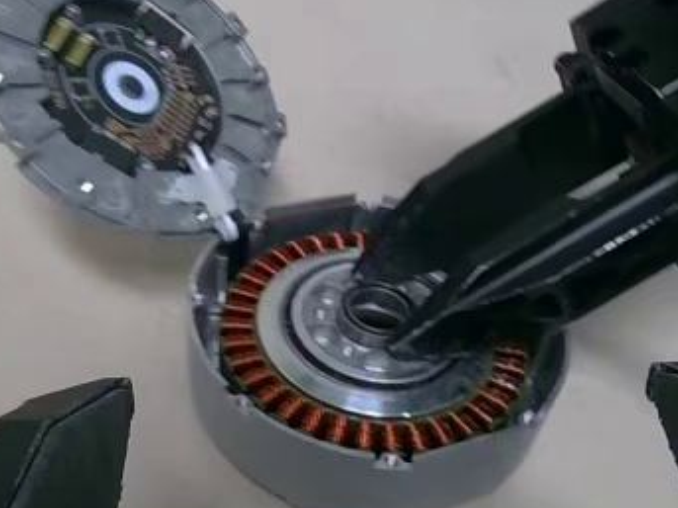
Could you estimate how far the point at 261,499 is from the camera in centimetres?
16.8

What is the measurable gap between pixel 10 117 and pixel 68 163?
0.016 m

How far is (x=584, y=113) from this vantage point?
0.601 feet

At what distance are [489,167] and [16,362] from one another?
12.2 cm

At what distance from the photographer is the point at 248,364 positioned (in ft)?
0.573

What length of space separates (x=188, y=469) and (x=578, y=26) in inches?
5.00

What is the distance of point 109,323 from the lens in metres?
0.198

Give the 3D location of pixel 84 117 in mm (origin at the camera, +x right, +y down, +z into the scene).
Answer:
(-62, -33, 190)

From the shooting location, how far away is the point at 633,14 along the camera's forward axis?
16.3cm

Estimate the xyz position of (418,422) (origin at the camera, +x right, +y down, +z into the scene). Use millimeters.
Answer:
(17, 37, 168)

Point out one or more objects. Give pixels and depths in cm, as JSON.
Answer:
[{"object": "motor housing", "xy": [366, 425], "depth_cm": 16.5}, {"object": "lid", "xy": [119, 80], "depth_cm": 20.2}]

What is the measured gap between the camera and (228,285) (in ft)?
0.649

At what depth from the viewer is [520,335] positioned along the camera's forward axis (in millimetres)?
181

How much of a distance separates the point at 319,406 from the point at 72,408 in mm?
88

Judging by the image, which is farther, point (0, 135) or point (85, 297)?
point (85, 297)

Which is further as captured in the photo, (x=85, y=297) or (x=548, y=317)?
(x=85, y=297)

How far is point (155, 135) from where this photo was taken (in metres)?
0.201
